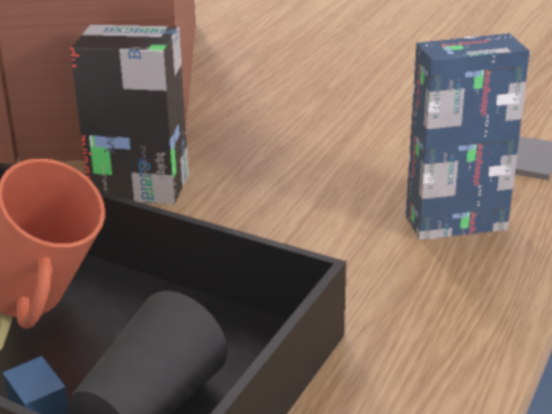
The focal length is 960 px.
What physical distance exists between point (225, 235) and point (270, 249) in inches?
1.67

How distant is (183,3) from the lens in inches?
45.40

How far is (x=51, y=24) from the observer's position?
991 mm

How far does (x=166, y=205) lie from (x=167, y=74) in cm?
14.5

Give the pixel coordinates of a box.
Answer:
(464, 134)

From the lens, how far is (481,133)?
885 millimetres

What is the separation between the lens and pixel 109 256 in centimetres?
89.7

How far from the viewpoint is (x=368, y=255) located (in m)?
0.912

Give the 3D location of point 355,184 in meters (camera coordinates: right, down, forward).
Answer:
(0.083, -0.024, 1.024)

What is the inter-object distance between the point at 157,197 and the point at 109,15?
0.198 metres

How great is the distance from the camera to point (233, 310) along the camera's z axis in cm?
83.6

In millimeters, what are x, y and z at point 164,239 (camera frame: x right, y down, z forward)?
(-98, 29, 850)

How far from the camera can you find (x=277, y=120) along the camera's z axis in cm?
115.6

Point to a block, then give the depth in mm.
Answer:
(38, 389), 698 mm

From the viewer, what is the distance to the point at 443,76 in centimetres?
84.7
